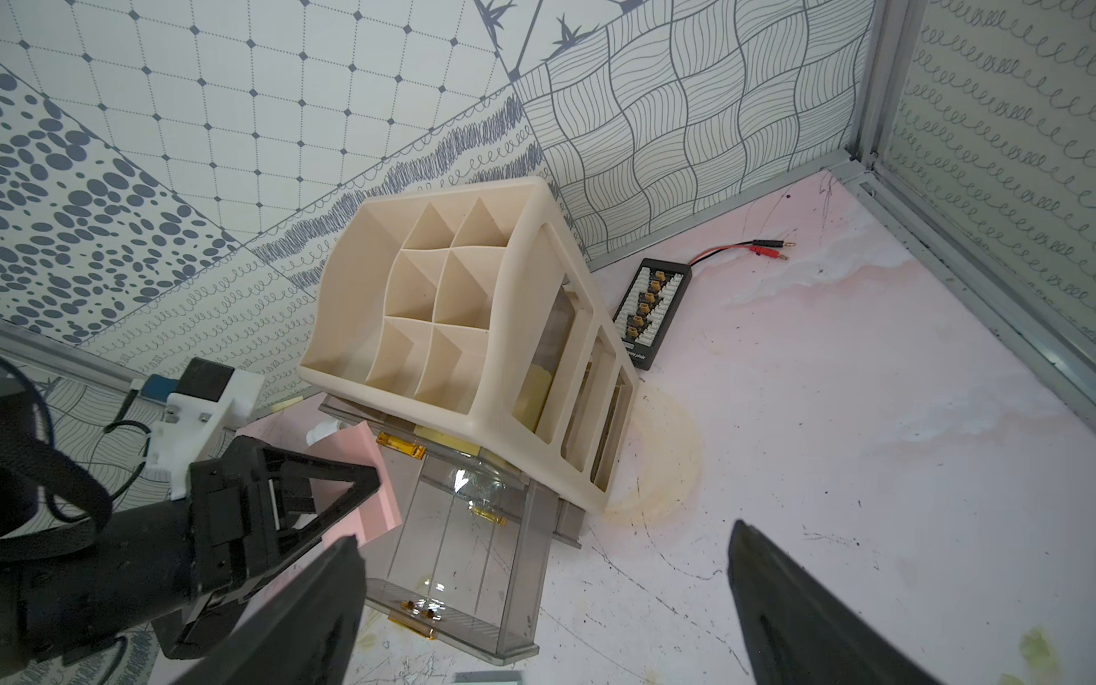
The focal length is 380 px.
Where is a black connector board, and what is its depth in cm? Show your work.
Pixel: (652, 298)
Edges: (622, 298), (670, 320)
Size in pixels = √((670 − 622)² + (320 − 298)²) = 53 px
Real size ≈ 6.8 cm
Distance from the camera = focal length × real size / size in pixels = 380 × 6.8 / 53 = 48.8 cm
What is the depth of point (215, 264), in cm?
53.5
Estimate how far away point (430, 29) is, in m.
0.373
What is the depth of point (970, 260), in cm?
41.7
